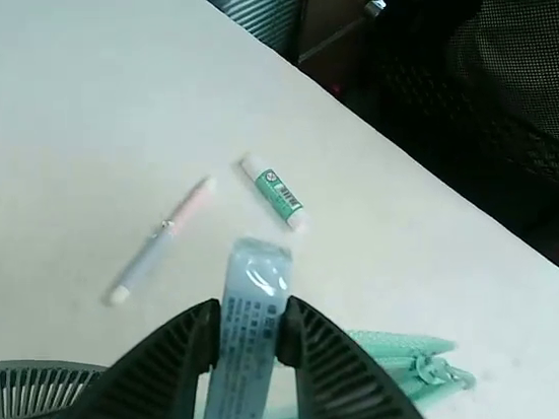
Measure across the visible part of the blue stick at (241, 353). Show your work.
Actual size ≈ 1.7 cm
Edges: (219, 350), (274, 358)
Size in pixels = √((274 − 219)² + (358 − 350)²) = 56 px
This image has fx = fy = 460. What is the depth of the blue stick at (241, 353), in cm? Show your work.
Depth = focal length × actual size / size in pixels = 460 × 1.7 / 56 = 14.0 cm
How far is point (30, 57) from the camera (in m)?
0.456
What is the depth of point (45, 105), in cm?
43.4
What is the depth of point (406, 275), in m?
0.411
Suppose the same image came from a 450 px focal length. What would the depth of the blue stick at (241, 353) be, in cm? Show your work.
Depth = focal length × actual size / size in pixels = 450 × 1.7 / 56 = 13.7 cm
